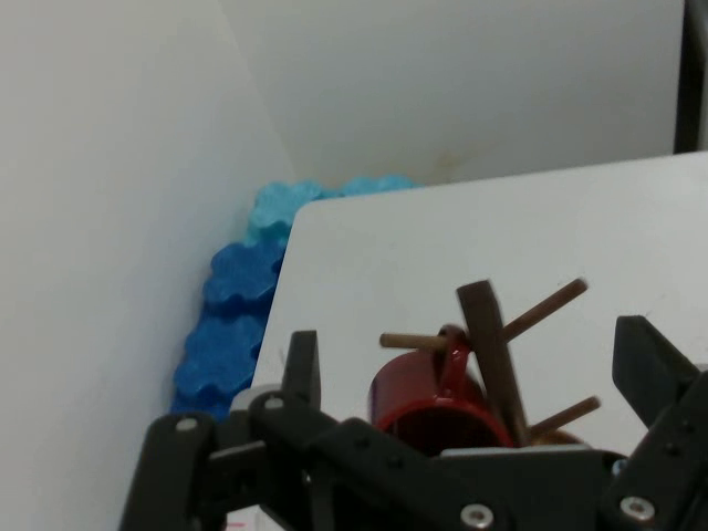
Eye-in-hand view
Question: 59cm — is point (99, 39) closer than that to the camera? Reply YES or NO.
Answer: NO.

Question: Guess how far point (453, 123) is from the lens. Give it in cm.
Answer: 133.3cm, roughly.

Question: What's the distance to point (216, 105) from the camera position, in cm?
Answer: The depth is 112.4cm.

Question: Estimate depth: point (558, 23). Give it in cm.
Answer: I'd estimate 117.1cm.

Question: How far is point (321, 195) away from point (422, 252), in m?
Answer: Around 0.284m, point to point.

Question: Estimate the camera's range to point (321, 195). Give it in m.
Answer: Approximately 1.104m.

